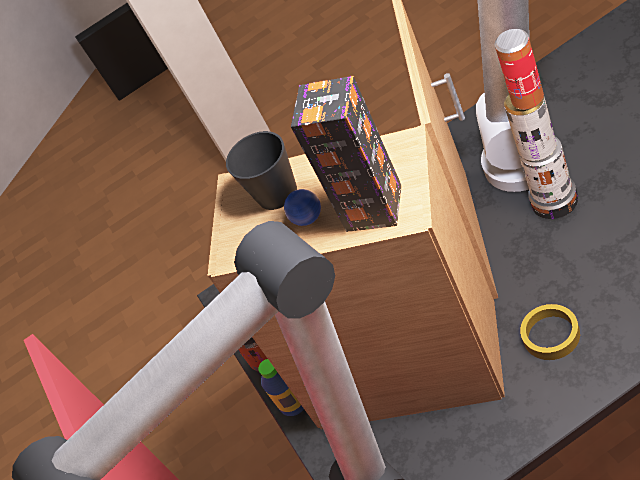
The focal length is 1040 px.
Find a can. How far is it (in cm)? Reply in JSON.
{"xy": [548, 176], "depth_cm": 179.8}
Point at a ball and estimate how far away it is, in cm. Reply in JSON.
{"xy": [302, 207], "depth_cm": 140.9}
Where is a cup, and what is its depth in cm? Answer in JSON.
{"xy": [256, 161], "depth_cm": 149.8}
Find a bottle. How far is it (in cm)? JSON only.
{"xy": [278, 390], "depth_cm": 174.9}
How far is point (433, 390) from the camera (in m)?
1.67
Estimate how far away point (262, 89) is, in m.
3.75
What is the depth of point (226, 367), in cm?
302.2
